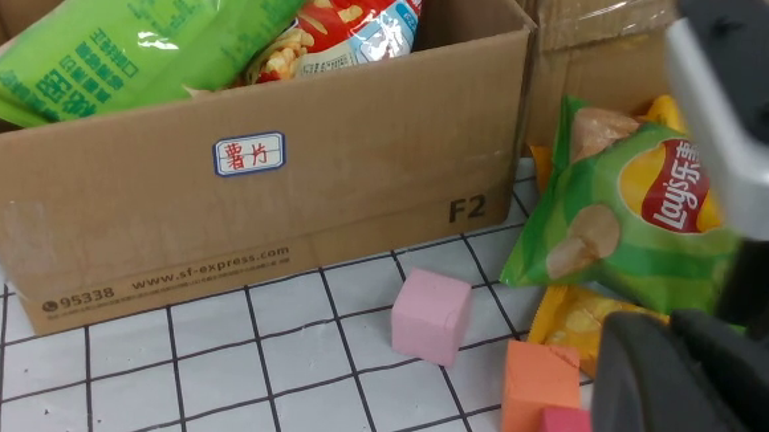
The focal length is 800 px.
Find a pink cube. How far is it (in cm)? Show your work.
Pixel: (432, 302)
Opposite edges: (418, 357), (442, 275)
Span in the image = sqrt((442 - 418)**2 + (357 - 275)**2) = 85 px
True span ~ 4.8 cm
Distance from the camera = focal length * true span / span in the image = 800 * 4.8 / 85 = 45.2 cm
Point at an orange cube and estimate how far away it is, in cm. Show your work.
Pixel: (541, 374)
Opposite edges: (539, 428), (546, 346)
Span in the image = sqrt((546 - 539)**2 + (428 - 346)**2) = 82 px
True span ~ 4.1 cm
Distance from the camera = focal length * true span / span in the image = 800 * 4.1 / 82 = 40.0 cm
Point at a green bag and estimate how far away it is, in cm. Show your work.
Pixel: (623, 219)
Opposite edges: (611, 288), (659, 125)
Span in the image = sqrt((659 - 611)**2 + (288 - 125)**2) = 170 px
True span ~ 9.8 cm
Distance from the camera = focal length * true span / span in the image = 800 * 9.8 / 170 = 46.1 cm
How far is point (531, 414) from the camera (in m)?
0.399
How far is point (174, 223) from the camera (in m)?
0.442
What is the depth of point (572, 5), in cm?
48.7
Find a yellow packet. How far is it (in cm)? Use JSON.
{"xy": [570, 316], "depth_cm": 44.8}
